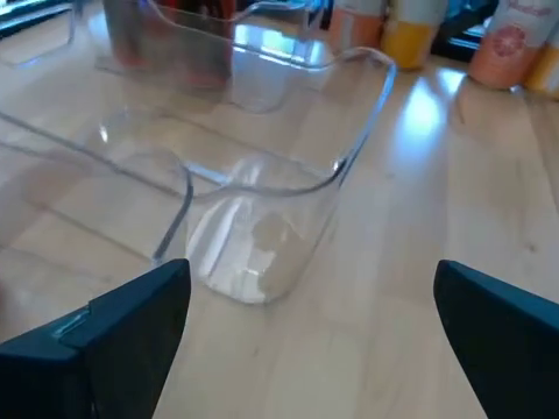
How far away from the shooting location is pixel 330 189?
12.08 inches

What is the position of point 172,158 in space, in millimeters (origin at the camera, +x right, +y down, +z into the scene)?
(-89, -42, 311)

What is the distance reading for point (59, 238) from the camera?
0.795ft

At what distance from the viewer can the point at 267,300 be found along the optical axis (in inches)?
8.96

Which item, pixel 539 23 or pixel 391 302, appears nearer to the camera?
pixel 391 302

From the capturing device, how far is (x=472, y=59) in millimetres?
485

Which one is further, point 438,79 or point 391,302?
point 438,79

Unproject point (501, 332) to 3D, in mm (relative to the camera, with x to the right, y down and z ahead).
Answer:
(46, 25, 79)

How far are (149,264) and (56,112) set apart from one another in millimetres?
205

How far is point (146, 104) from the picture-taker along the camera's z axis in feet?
1.201

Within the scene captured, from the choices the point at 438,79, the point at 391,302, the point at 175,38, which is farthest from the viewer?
the point at 438,79

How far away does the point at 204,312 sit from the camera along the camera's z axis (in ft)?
0.714

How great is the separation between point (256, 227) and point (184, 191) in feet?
0.212

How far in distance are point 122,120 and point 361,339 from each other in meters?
0.278

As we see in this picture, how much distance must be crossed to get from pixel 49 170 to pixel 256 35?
0.338m

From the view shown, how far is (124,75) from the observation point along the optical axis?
40.3 centimetres

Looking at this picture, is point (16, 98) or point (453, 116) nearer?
point (16, 98)

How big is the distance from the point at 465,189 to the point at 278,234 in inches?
6.80

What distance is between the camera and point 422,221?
0.292 meters

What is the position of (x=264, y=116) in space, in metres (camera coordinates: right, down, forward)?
(-0.015, -0.091, 0.372)

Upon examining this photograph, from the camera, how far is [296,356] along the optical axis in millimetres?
205

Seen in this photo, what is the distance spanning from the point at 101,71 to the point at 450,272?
16.60 inches

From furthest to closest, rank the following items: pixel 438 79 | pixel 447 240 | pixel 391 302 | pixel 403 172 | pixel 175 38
1. pixel 438 79
2. pixel 175 38
3. pixel 403 172
4. pixel 447 240
5. pixel 391 302
